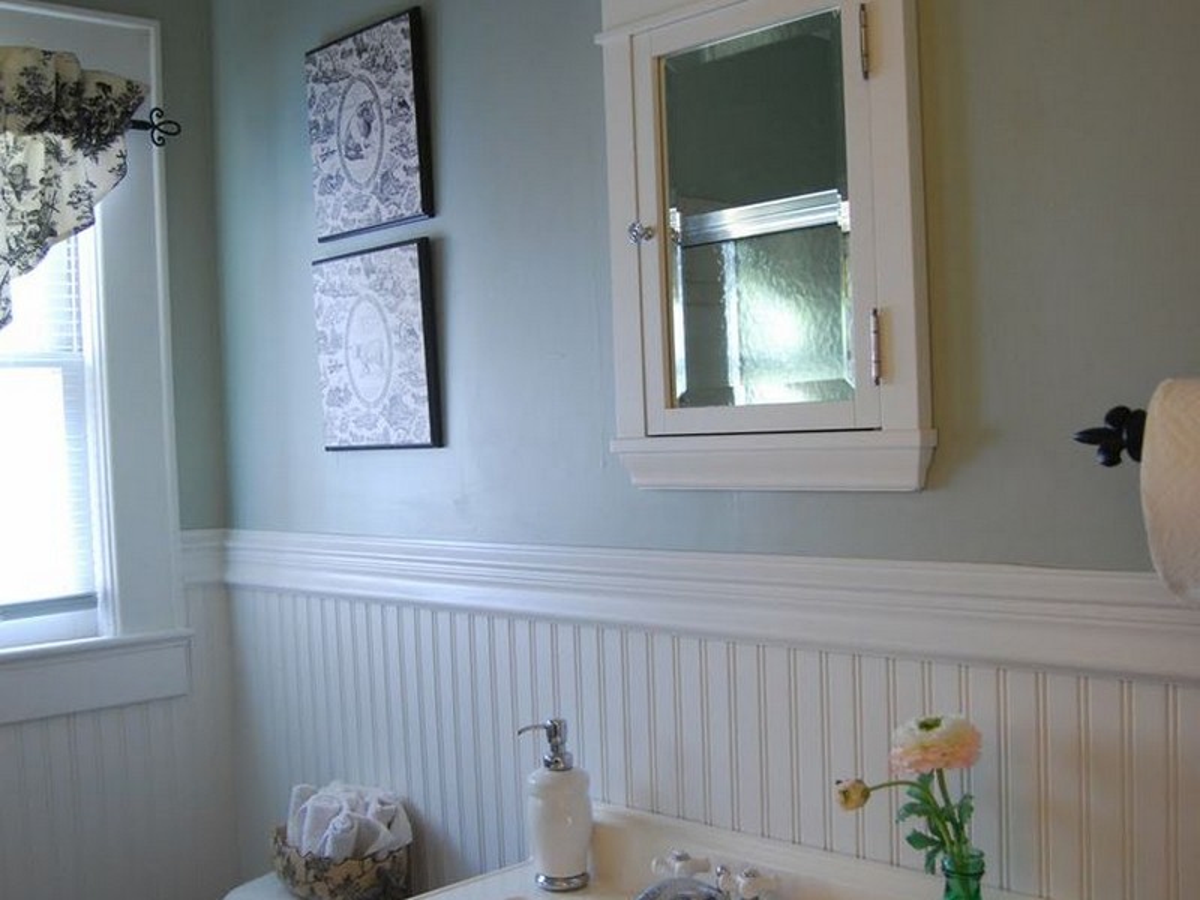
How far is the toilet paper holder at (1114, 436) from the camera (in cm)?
114.6
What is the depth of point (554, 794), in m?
1.68
